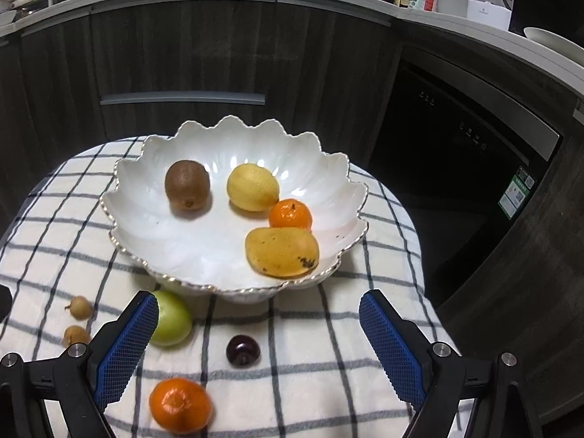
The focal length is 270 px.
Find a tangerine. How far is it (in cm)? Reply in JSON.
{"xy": [290, 215], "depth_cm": 28.2}
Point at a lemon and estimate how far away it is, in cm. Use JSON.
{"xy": [252, 186], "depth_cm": 29.9}
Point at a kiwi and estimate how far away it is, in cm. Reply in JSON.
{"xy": [187, 188], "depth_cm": 29.4}
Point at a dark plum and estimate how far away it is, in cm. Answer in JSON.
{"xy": [243, 350], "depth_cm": 19.7}
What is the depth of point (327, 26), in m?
0.636
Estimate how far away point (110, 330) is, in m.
0.077
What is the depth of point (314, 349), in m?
0.221
